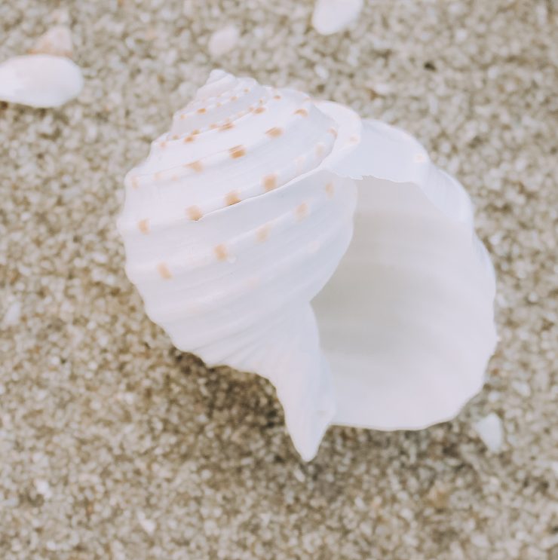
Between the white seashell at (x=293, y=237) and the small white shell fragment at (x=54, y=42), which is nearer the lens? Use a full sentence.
Of the white seashell at (x=293, y=237) and the small white shell fragment at (x=54, y=42), the one nearer the lens is the white seashell.
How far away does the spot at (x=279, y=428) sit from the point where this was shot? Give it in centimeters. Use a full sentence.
The range from the camera to the spot at (x=279, y=428) is 12.2 cm.
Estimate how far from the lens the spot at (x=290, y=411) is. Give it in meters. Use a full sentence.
The spot at (x=290, y=411) sits 0.111 m from the camera.
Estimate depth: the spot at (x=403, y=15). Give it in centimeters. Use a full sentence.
Measured from the camera, the spot at (x=403, y=15) is 12.5 cm away.
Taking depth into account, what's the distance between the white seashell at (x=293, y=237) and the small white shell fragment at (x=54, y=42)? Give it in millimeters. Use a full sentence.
The actual distance between the white seashell at (x=293, y=237) and the small white shell fragment at (x=54, y=42) is close to 40 mm.
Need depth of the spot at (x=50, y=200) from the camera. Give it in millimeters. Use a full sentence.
The spot at (x=50, y=200) has a depth from the camera of 122 mm.
